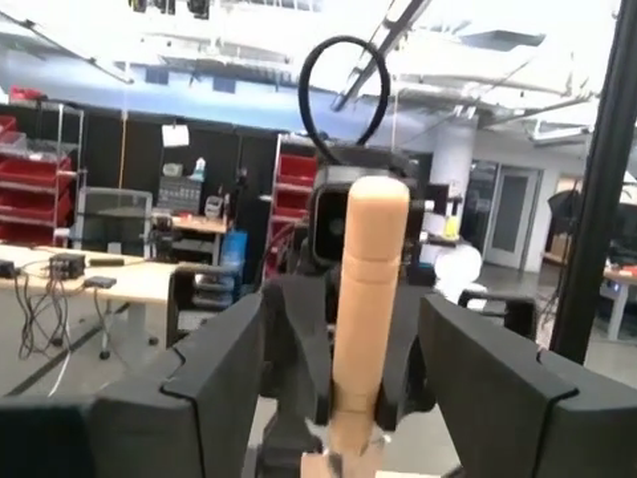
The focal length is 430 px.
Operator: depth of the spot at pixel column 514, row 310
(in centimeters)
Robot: 22.1 cm.
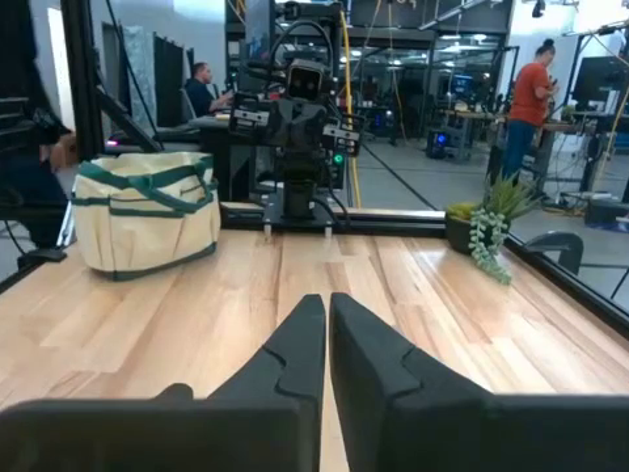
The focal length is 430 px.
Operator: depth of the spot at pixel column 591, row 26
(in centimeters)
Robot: 525.9 cm.
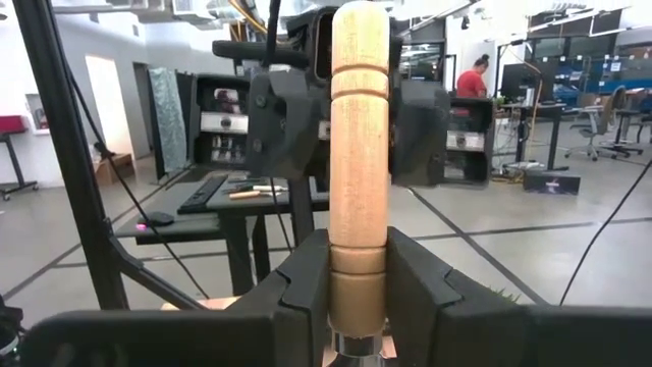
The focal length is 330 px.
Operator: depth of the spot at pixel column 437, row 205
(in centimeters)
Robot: 377.5 cm.
